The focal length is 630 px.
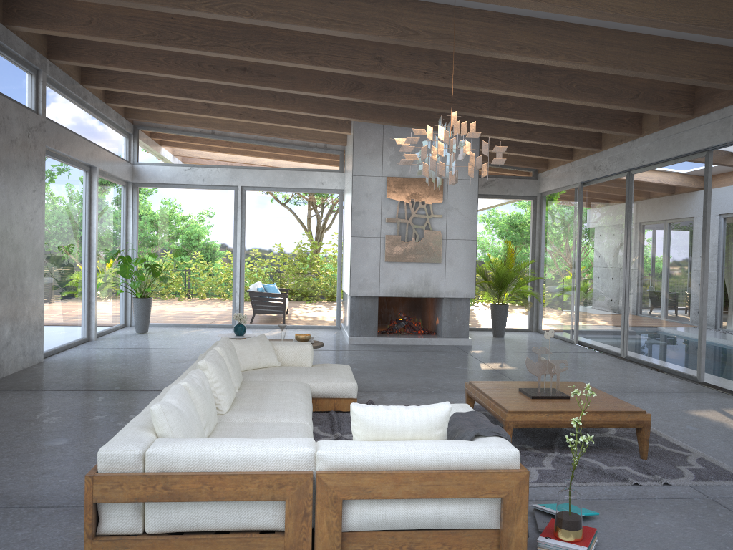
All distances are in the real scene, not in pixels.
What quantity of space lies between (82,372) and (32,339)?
0.91 meters

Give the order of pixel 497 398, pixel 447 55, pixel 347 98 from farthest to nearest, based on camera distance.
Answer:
pixel 347 98 → pixel 447 55 → pixel 497 398

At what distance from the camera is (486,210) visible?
491 inches

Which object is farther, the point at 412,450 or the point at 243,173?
the point at 243,173

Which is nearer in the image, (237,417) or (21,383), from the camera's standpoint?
(237,417)

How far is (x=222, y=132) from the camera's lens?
11961 mm

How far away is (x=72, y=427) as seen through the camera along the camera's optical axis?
495cm

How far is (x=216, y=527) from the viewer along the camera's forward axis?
2.81m

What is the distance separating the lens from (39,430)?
4.85 metres

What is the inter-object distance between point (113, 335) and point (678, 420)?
8505 mm

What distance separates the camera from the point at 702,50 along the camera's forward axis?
622cm

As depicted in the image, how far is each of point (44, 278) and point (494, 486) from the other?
6832 millimetres

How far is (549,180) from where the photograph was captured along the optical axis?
12.0m

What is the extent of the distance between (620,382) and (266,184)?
24.0 ft

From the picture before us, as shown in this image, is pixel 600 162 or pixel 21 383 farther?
pixel 600 162

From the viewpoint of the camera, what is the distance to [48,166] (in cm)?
824

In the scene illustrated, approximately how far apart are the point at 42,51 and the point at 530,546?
7.77 m

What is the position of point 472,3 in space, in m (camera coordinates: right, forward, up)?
(0.99, 5.89, 2.52)

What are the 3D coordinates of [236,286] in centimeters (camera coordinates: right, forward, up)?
(-245, 1199, -21)

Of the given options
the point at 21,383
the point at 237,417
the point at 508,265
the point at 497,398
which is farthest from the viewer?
the point at 508,265

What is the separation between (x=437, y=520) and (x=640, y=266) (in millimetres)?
7083

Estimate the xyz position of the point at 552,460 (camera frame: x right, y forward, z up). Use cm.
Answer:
(128, 439, -128)

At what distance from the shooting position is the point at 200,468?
280 cm
